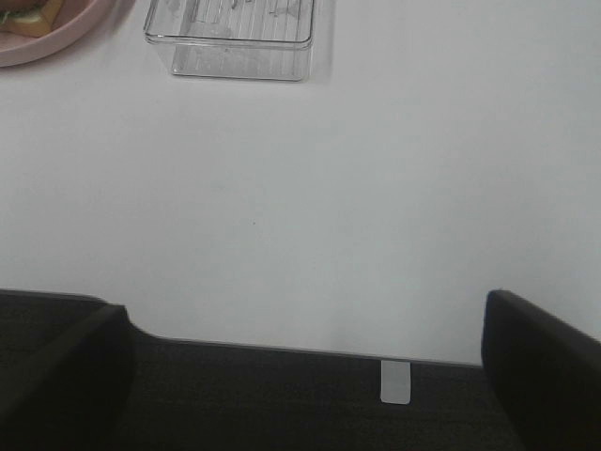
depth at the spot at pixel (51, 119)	40 cm.
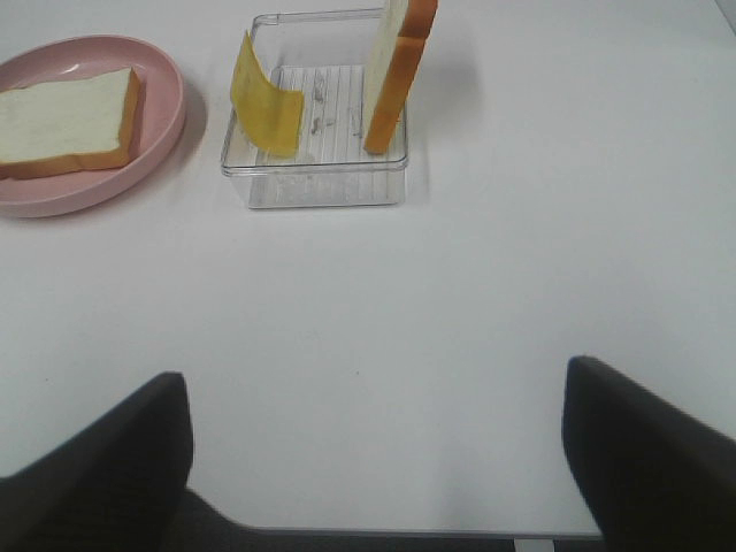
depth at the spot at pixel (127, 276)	42 cm.
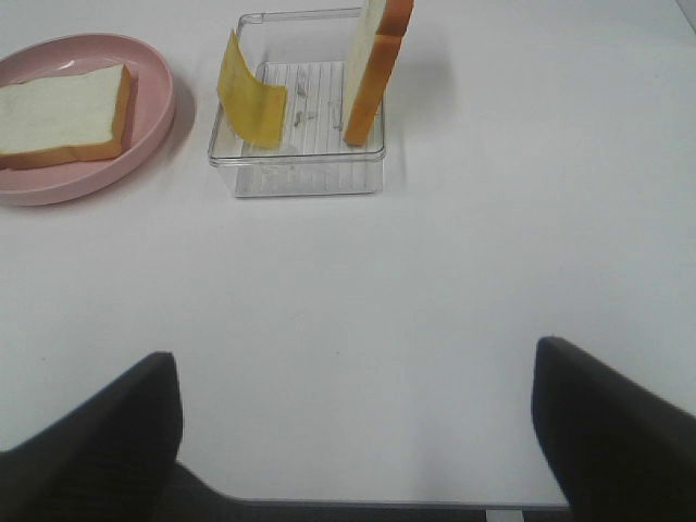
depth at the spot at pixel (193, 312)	39 cm.
